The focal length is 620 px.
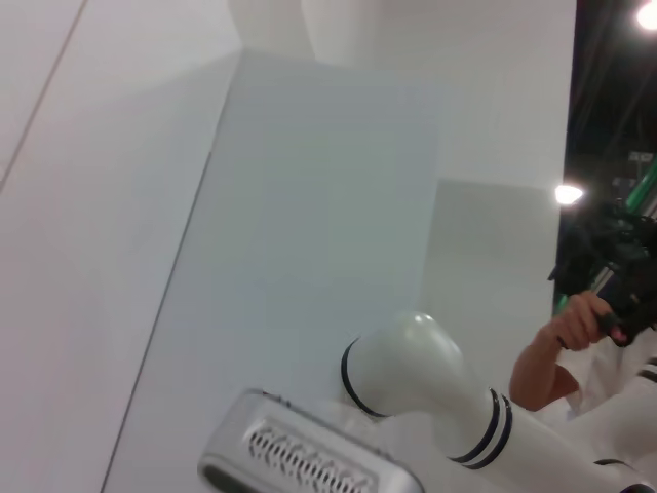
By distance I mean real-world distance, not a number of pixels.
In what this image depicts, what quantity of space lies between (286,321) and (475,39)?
1.662 metres

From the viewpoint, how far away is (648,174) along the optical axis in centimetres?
392.2

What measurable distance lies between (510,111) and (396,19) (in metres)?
0.551

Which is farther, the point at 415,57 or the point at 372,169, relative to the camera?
the point at 415,57

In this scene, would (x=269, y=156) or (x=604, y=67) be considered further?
(x=604, y=67)

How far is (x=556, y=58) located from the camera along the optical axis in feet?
7.224

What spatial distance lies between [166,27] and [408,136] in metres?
0.437

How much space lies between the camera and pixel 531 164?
81.06 inches

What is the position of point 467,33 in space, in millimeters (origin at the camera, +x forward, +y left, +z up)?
(2266, -525, 778)

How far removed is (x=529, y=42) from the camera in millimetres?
2233

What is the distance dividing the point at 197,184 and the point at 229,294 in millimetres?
200

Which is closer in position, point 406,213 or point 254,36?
point 406,213

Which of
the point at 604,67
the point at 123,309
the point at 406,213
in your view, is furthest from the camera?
the point at 604,67

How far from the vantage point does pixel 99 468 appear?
0.858 metres

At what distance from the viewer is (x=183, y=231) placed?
102.0 cm

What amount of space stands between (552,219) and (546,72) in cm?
55.5

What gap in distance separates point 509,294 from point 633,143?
290.8 centimetres

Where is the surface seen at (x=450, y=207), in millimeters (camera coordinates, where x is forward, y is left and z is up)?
(2020, -415, 134)

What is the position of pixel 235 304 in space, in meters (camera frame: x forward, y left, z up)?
(0.980, 0.135, -0.086)

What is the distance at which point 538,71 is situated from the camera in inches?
86.10

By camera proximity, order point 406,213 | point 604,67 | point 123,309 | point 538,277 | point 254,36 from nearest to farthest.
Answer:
point 123,309 → point 406,213 → point 254,36 → point 538,277 → point 604,67

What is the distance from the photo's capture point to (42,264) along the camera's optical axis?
0.690 meters

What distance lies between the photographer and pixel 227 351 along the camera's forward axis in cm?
95.1
